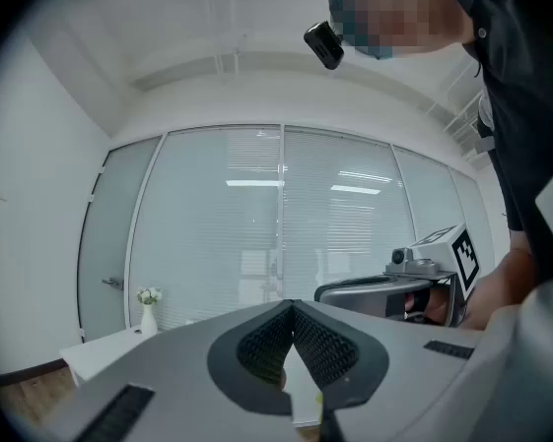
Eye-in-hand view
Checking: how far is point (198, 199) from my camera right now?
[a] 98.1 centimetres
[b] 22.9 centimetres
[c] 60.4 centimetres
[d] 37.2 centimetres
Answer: a
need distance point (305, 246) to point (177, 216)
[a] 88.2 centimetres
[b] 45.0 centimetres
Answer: a
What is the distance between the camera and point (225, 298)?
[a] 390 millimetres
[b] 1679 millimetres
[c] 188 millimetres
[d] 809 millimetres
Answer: d
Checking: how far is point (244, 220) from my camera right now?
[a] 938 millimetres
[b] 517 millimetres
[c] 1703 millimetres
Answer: a
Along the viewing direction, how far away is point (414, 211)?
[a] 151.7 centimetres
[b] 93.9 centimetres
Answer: b
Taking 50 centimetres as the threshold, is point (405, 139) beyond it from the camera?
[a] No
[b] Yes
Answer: b
